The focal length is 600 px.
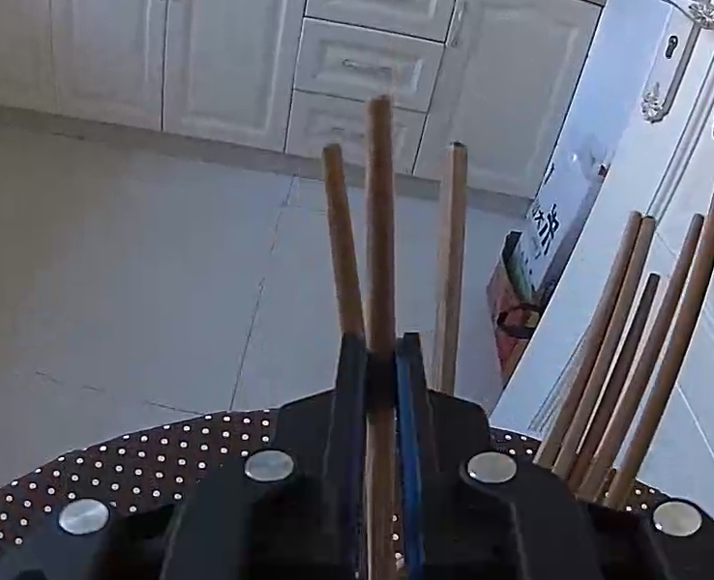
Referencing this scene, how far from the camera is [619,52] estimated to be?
1.299 m

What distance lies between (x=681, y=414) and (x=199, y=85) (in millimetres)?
1519

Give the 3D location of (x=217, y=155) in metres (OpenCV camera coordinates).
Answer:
(-0.431, -0.406, 1.770)

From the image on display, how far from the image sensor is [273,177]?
1.775 meters

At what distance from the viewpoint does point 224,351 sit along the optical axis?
1.255 m

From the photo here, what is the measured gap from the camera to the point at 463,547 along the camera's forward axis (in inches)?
2.98

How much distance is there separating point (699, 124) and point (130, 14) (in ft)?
4.946

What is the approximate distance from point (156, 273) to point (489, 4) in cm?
109.3

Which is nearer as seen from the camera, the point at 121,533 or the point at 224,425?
the point at 121,533

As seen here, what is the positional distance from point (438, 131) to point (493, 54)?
284 mm

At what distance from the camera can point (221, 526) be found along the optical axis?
73mm

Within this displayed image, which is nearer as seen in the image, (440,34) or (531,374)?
(531,374)

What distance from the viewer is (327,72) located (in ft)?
5.197

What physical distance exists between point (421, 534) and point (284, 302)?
1342 millimetres

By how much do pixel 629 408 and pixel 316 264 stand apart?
4.520 ft

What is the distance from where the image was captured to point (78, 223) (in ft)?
4.752

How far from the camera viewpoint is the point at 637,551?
72 mm

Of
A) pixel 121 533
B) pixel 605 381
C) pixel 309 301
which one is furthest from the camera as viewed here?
pixel 309 301

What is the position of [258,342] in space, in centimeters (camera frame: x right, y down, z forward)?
(-21.4, 11.7, 130.1)

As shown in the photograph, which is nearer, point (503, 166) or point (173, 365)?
point (173, 365)

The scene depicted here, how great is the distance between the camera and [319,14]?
1472 millimetres

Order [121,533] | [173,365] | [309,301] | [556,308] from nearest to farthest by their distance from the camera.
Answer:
[121,533], [556,308], [173,365], [309,301]

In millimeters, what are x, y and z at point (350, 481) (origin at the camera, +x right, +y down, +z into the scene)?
(-1, 29, 86)
